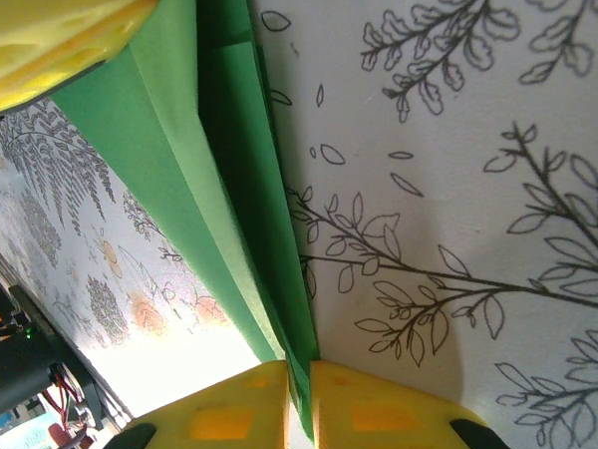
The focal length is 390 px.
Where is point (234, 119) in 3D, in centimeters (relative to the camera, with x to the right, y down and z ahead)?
(-1.2, -2.0, 7.4)

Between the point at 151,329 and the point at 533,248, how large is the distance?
0.506 ft

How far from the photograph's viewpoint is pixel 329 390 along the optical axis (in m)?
0.073

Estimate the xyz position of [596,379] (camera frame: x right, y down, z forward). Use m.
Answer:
(0.039, 0.020, 0.050)

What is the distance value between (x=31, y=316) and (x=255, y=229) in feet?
1.342

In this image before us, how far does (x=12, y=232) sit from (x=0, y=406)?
0.155 m

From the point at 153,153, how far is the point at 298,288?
0.172ft

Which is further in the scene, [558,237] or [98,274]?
[98,274]

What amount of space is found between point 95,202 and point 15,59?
3.89 inches

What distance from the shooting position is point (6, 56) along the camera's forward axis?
0.062 metres

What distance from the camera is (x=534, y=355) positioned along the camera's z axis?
0.054 m

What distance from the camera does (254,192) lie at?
0.078 metres

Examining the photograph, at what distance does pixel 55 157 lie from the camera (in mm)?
170

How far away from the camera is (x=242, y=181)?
7.9 centimetres

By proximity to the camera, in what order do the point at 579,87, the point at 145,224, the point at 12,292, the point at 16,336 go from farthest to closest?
the point at 12,292 → the point at 16,336 → the point at 145,224 → the point at 579,87

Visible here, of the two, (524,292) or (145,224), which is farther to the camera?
(145,224)

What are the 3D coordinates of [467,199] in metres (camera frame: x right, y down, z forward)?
(0.023, -0.003, 0.053)

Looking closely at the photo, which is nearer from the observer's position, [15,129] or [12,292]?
[15,129]

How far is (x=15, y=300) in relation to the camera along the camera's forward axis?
420 mm

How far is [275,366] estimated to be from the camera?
0.084 meters

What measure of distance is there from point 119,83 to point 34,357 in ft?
1.199

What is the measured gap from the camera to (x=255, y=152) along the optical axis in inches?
2.91

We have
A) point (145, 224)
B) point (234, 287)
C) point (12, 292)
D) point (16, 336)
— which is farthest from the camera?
point (12, 292)
